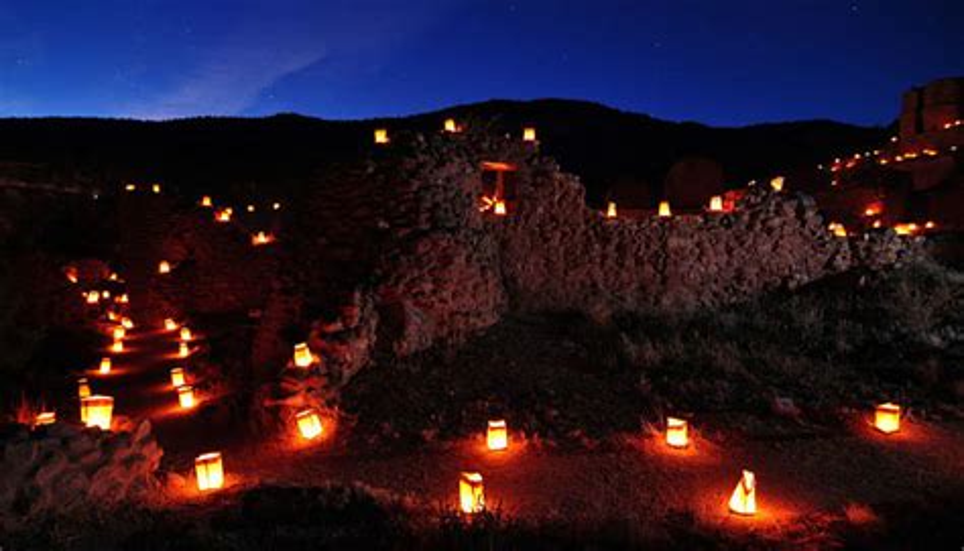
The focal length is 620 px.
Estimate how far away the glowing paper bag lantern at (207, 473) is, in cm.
586.3
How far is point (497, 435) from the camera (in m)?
6.64
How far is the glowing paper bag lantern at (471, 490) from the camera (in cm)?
519.1
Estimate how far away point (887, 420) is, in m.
6.88
